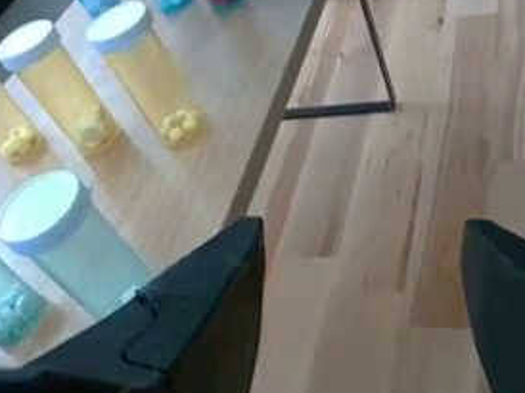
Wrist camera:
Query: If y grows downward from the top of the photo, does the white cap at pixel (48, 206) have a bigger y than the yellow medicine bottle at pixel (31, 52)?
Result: Yes.
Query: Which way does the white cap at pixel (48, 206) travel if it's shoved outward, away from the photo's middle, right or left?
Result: Left.
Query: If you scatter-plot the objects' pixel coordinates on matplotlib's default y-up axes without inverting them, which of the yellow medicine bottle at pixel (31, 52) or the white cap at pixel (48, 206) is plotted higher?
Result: The white cap.
